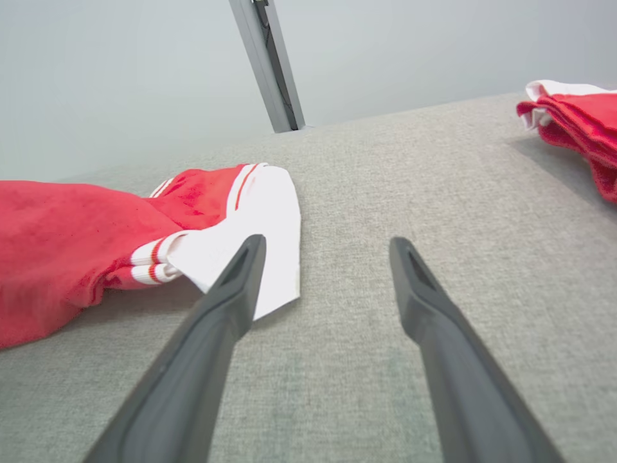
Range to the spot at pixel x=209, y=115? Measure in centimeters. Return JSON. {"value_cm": 67.1}
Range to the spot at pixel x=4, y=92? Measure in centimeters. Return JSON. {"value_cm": 67.1}
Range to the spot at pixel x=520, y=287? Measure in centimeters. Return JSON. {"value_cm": 14.5}
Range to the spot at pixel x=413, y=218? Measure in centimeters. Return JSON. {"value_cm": 19.7}
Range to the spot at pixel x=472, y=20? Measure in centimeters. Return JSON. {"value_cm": 51.3}
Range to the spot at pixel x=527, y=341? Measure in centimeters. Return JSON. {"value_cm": 12.7}
